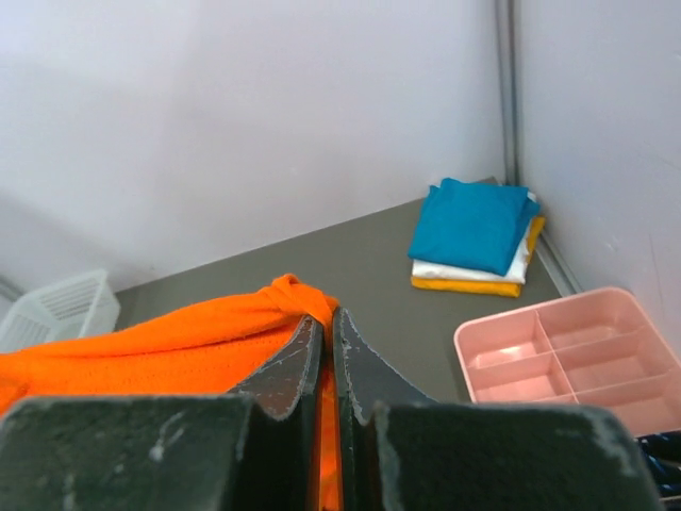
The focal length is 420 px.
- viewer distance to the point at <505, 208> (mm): 721
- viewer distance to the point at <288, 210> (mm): 921
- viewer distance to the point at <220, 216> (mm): 919
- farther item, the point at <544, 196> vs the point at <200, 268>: point at <200, 268>
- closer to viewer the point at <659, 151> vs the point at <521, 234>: point at <659, 151>
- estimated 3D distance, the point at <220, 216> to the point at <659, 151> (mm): 773
